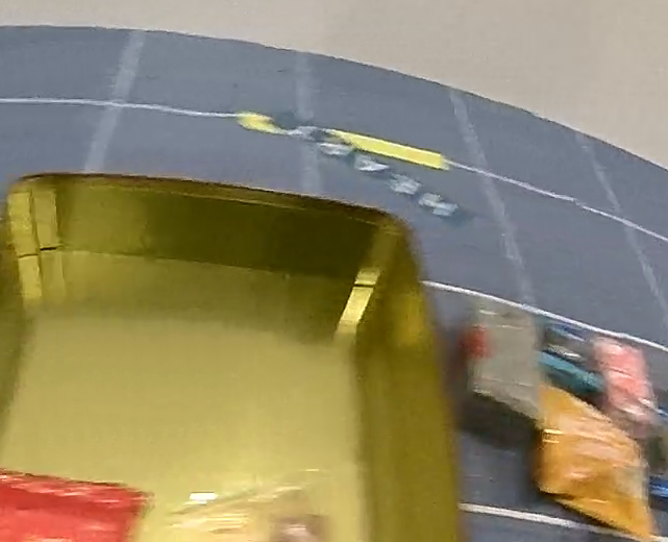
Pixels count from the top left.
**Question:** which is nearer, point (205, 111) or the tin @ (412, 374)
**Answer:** The tin @ (412, 374)

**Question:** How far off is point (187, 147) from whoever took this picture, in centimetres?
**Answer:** Approximately 37 centimetres

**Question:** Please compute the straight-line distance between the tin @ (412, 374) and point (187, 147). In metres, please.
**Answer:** Approximately 0.20 metres

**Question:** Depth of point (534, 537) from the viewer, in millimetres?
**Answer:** Approximately 247 millimetres

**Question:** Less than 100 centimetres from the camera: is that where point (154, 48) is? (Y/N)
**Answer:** Y

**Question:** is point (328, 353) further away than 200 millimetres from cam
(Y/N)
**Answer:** Y

